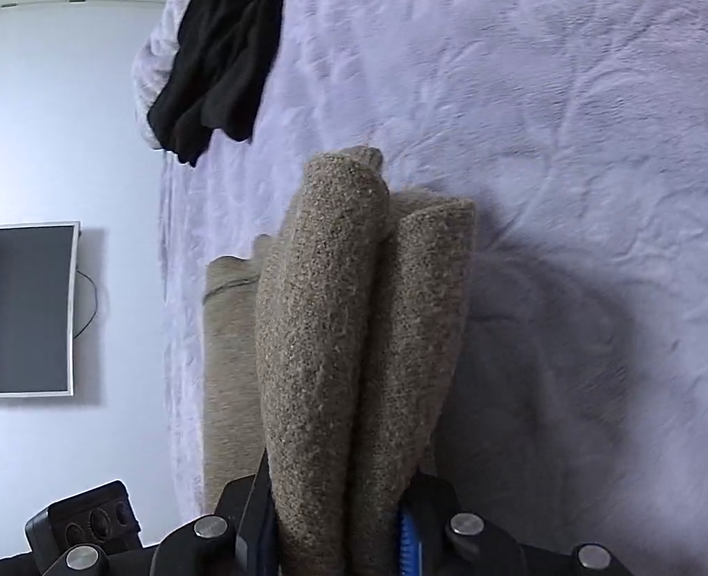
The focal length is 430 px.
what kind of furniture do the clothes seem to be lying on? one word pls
Bed
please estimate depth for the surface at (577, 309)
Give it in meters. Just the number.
0.140
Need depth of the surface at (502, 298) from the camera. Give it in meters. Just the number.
0.170
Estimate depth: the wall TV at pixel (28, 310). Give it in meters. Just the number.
1.360
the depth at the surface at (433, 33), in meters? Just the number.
0.211
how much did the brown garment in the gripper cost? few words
Can't tell from a photo
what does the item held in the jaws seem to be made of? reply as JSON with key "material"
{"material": "knit fabric"}
